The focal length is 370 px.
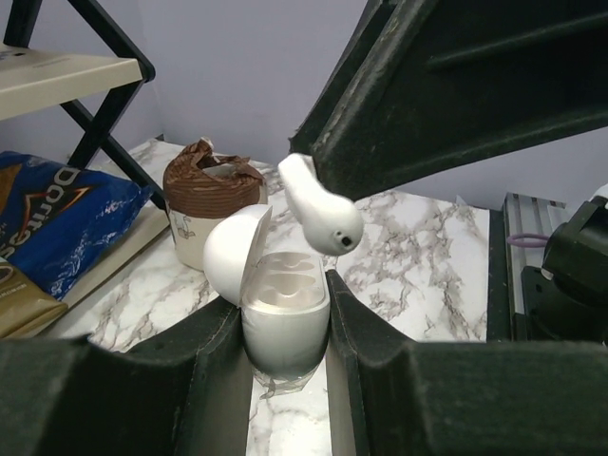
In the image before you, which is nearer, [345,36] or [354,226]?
[354,226]

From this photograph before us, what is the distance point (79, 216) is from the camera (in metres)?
0.428

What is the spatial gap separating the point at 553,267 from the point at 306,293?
34.1 centimetres

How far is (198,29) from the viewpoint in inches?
27.59

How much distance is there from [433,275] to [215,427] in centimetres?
44.9

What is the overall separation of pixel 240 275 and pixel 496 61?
7.8 centimetres

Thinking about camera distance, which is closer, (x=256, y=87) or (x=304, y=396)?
(x=304, y=396)

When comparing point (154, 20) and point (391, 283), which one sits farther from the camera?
point (154, 20)

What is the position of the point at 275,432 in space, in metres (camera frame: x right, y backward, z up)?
(-0.026, -0.311, -0.169)

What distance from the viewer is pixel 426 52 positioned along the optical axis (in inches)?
3.11

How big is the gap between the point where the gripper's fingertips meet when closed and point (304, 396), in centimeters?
23.1

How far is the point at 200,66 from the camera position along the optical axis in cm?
74.0

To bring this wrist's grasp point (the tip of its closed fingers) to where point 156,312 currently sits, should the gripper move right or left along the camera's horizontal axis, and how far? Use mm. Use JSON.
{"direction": "left", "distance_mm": 162}

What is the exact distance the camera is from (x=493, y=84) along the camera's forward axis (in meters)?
0.086

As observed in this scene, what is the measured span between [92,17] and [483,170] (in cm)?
61.1

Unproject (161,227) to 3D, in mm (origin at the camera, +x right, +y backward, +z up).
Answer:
(-201, -517, 7)

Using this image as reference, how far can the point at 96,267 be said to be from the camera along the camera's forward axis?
42.6 centimetres

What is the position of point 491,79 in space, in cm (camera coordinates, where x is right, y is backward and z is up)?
(4.3, -8.6, 3.6)

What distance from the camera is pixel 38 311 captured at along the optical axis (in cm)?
34.4

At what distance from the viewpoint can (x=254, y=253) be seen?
102mm

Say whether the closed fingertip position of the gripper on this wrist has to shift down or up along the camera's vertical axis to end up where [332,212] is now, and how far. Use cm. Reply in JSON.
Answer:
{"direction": "up", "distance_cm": 2.3}

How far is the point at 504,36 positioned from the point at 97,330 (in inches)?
17.10

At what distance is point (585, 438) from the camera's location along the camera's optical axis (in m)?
0.030

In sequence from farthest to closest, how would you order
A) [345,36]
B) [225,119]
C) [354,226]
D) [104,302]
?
[225,119]
[345,36]
[104,302]
[354,226]

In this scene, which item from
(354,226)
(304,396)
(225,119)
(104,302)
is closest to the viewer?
(354,226)

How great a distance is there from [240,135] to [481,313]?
1.909 ft

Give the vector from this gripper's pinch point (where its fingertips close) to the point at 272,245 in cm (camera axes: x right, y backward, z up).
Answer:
(-4.2, -37.2, 0.1)
